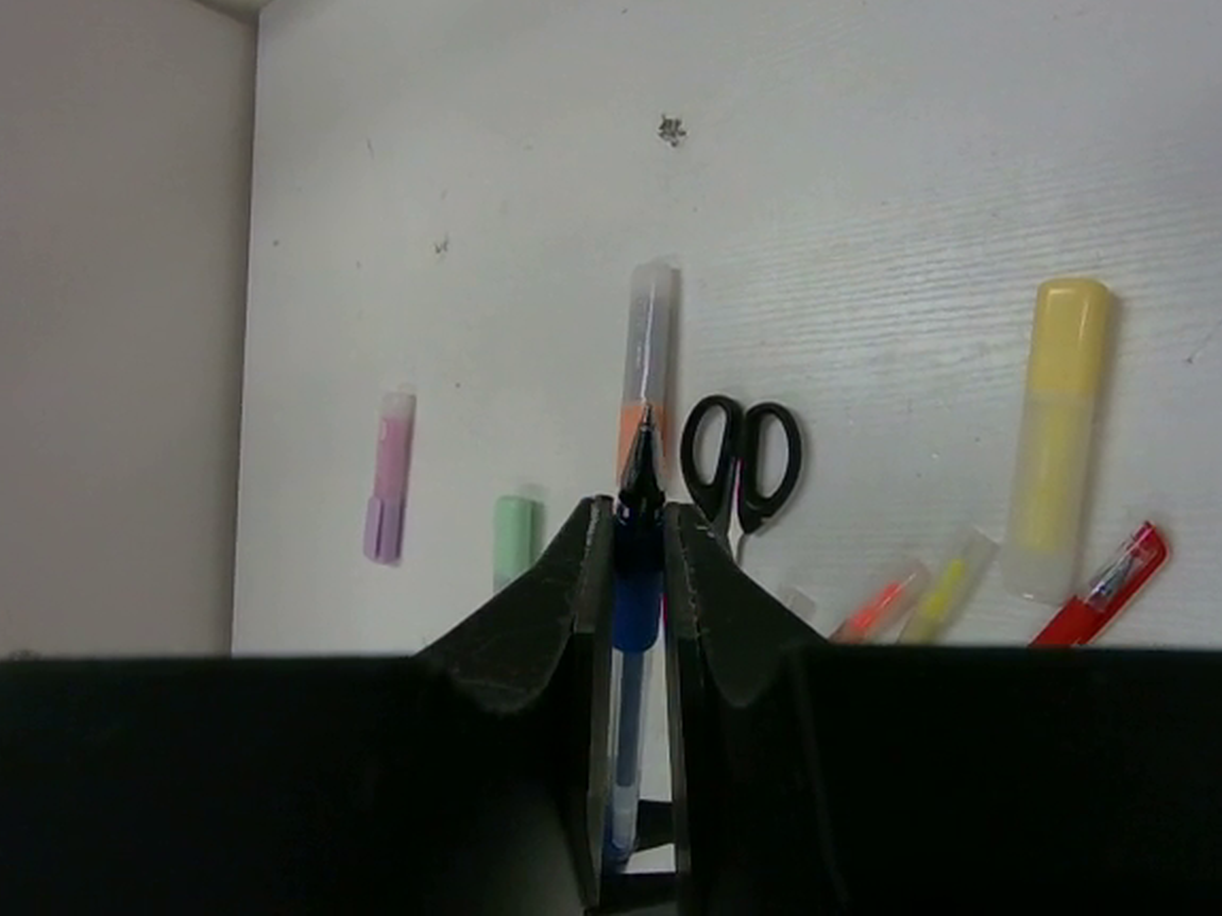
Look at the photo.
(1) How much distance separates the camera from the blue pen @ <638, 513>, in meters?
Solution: Roughly 0.139 m.
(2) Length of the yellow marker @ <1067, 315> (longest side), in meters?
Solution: 0.117 m.
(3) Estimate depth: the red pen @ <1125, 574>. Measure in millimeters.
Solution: 289 mm or so.
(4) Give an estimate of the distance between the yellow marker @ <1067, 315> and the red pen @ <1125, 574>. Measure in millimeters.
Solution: I'd say 93 mm.
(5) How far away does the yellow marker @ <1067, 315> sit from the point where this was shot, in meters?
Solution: I'd say 0.299 m.
